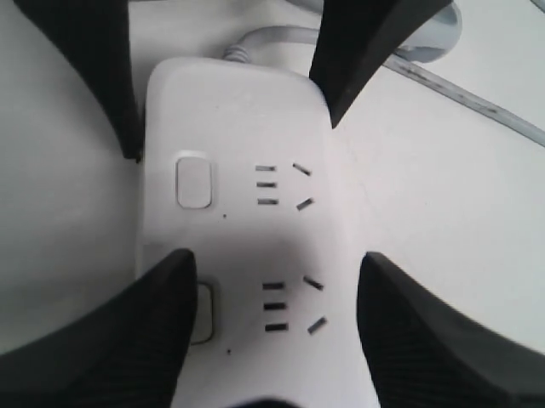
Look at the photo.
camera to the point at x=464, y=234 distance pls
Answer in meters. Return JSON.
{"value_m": 0.216}
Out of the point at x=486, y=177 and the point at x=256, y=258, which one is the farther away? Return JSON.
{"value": "point at x=486, y=177"}
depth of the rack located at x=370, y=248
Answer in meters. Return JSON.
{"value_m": null}
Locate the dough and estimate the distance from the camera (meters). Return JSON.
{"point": null, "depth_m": null}
